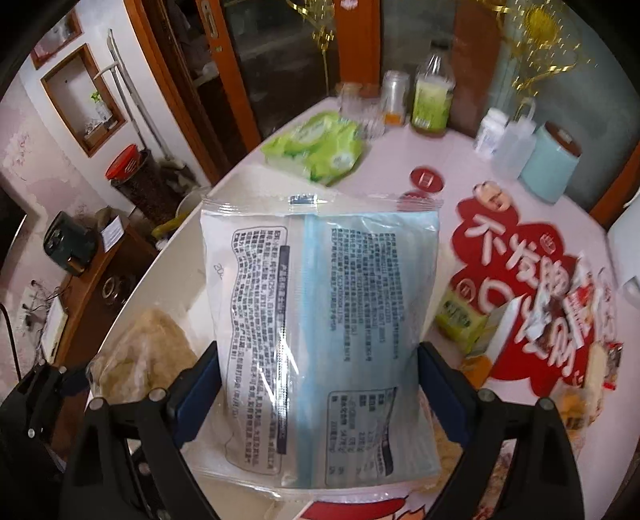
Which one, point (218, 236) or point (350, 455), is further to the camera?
point (218, 236)

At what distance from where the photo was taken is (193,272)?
259 millimetres

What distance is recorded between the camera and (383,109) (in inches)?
14.65

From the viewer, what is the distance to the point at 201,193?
1189mm

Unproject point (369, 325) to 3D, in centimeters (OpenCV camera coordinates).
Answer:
(1.8, 1.9, 9.0)

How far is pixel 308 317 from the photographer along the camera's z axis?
89 mm

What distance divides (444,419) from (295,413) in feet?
0.183

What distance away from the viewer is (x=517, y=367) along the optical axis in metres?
0.207

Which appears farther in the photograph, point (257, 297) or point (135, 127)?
point (135, 127)

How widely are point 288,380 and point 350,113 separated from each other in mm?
442

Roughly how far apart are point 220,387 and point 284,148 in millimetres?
303

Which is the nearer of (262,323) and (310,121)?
(262,323)

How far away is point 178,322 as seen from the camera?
26.5 centimetres

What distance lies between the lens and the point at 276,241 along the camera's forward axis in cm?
9.9

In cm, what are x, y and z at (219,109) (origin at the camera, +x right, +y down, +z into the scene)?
(-47.1, -77.2, 87.7)

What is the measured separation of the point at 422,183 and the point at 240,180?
259mm

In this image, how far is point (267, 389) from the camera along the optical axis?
0.277ft
